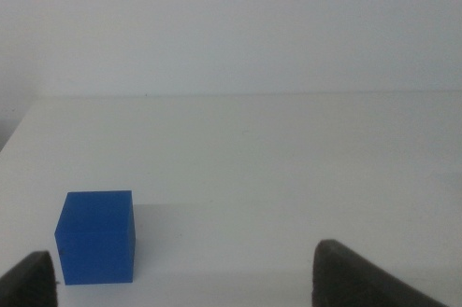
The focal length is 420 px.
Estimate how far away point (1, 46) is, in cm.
60.0
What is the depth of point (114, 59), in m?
0.607
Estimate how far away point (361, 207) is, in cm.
39.4
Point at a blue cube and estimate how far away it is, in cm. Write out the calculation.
Position in the image: (96, 237)
Opposite edges: (93, 191), (97, 284)
Span in pixels = √((97 − 93)² + (284 − 191)²) = 93 px
Actual span ≈ 7.1 cm
Depth = focal length × actual span / span in pixels = 420 × 7.1 / 93 = 32.1 cm
